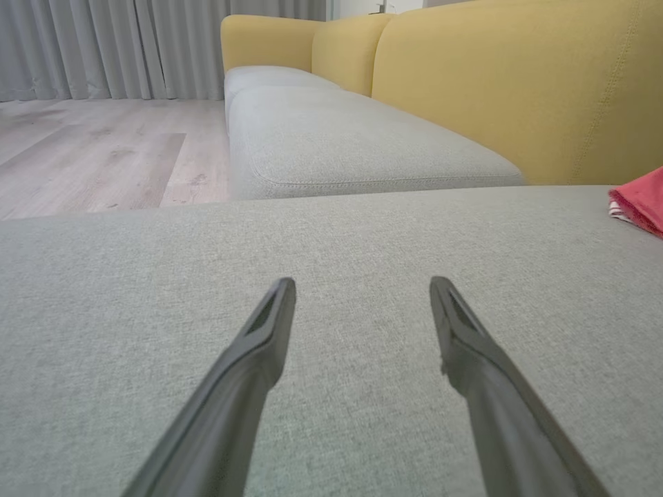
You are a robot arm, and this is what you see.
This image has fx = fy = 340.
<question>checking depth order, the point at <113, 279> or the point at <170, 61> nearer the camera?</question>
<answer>the point at <113, 279></answer>
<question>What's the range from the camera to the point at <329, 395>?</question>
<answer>0.15 m</answer>
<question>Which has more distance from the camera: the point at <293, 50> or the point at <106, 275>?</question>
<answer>the point at <293, 50></answer>
